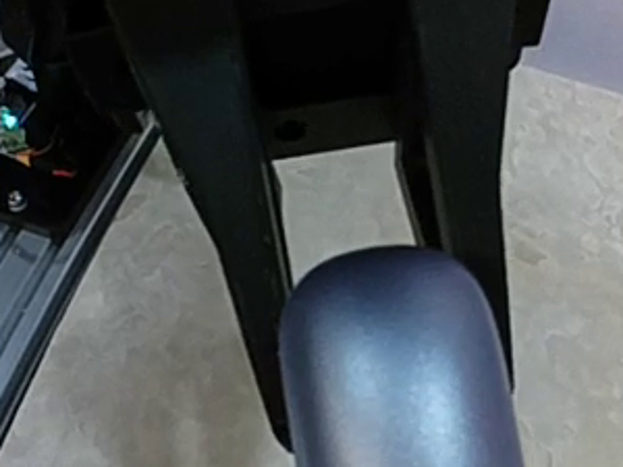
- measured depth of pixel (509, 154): 45.2cm
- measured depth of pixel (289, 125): 15.9cm
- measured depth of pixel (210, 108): 10.7cm
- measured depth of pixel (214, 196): 10.6cm
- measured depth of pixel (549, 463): 32.5cm
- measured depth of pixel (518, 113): 47.7cm
